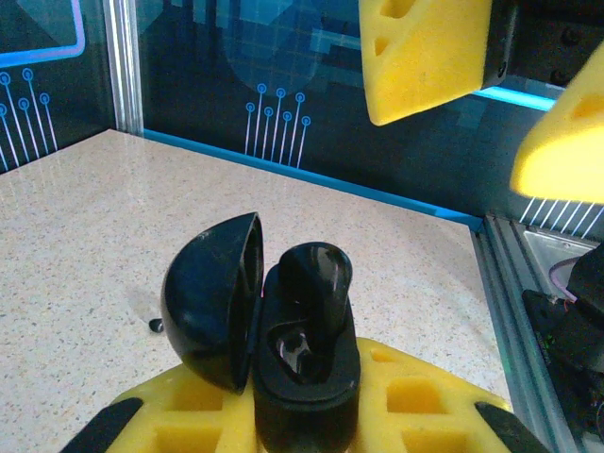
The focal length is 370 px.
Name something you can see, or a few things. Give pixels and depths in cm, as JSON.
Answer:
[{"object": "charging case", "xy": [283, 349], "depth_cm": 7.0}]

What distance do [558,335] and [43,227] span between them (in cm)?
61.5

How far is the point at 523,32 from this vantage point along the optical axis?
132 millimetres

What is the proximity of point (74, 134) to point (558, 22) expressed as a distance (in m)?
0.72

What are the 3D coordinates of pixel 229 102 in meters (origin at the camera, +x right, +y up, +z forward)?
(-0.137, 0.235, 0.699)

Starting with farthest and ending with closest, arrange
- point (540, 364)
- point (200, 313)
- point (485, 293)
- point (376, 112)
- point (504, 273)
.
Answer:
1. point (504, 273)
2. point (485, 293)
3. point (540, 364)
4. point (376, 112)
5. point (200, 313)

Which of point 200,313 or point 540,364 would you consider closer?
point 200,313

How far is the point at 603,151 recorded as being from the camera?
0.07 meters

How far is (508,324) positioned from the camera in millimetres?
462

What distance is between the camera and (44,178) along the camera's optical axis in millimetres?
539

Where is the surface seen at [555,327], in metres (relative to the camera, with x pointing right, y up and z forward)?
(0.284, -0.114, 0.407)

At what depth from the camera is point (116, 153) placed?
645 mm

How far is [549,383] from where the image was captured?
0.38 meters

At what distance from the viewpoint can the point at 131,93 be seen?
28.27 inches

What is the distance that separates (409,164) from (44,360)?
0.59 m

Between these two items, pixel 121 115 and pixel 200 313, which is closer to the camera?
pixel 200 313

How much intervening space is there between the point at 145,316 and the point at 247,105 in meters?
0.46

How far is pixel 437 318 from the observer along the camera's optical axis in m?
0.43
